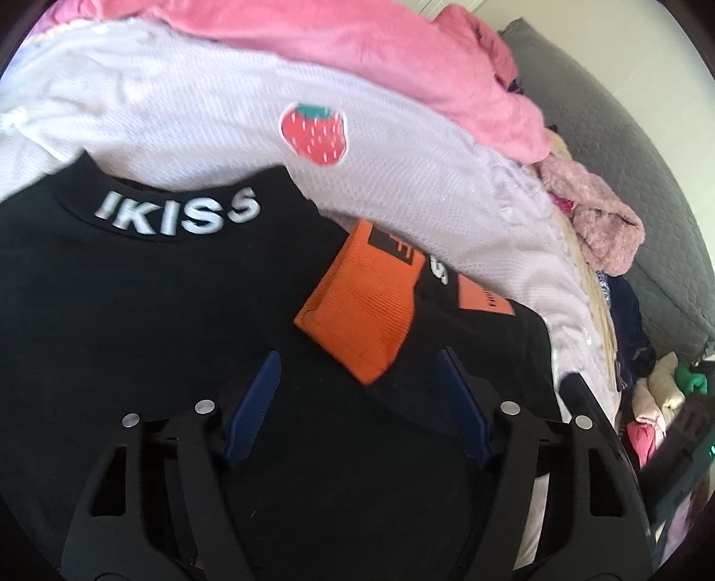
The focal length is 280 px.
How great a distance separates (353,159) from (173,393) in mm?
203

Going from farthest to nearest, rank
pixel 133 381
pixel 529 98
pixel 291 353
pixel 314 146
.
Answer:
pixel 529 98 > pixel 314 146 > pixel 291 353 > pixel 133 381

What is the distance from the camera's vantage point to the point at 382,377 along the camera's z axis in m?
0.137

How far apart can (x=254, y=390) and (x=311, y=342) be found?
0.170 ft

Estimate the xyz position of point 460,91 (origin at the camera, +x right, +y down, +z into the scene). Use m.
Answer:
(0.141, -0.263, 0.288)

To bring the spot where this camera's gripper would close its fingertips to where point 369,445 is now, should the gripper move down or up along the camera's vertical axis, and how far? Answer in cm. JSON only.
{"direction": "down", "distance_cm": 4.6}

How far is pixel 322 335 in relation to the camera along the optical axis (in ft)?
0.429

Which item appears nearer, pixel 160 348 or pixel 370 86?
pixel 160 348

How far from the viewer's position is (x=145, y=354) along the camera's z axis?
9.0cm

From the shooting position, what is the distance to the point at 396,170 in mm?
228

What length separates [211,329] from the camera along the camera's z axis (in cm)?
11.0

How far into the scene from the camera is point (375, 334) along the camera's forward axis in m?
0.139

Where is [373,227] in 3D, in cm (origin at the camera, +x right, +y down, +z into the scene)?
(1.0, -3.6, 17.0)

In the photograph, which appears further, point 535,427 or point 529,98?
point 529,98

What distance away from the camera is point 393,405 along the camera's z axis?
0.447ft

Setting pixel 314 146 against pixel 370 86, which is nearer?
pixel 314 146

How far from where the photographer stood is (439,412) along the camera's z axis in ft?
0.471

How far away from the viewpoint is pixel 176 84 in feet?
0.480

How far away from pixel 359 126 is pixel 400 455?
0.849 ft

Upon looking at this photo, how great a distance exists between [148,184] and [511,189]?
47.2 cm

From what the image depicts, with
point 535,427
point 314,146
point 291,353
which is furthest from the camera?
point 314,146

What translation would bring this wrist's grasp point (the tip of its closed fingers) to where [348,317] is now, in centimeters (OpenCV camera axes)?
(-0.4, -1.8, 0.5)

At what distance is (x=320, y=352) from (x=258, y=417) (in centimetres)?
5.4

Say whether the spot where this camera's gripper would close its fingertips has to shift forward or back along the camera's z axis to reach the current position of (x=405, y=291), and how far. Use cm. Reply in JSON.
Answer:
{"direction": "forward", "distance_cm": 2.5}

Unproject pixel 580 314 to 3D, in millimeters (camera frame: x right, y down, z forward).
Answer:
(384, 51, 358)

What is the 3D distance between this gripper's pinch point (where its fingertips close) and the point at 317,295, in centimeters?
3.6

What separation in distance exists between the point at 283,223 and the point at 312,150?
0.082 m
